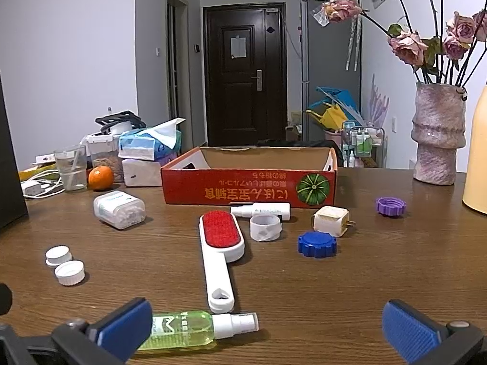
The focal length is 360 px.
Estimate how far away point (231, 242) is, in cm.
44.8
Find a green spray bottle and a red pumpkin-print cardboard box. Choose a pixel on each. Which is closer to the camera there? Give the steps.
Green spray bottle: at (195, 328), depth ≈ 29.5 cm
Red pumpkin-print cardboard box: at (208, 176), depth ≈ 63.2 cm
Depths: 29.5 < 63.2
Answer: green spray bottle
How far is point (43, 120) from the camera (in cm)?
285.4
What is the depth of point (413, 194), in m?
0.70
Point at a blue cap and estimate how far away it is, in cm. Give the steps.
Position in the image: (316, 244)
Edges: (298, 244), (336, 244)
Size in pixels = 336 − 298 = 38 px
True size ≈ 5.1 cm
Distance = focal length × true size / size in pixels = 360 × 5.1 / 38 = 48.3 cm
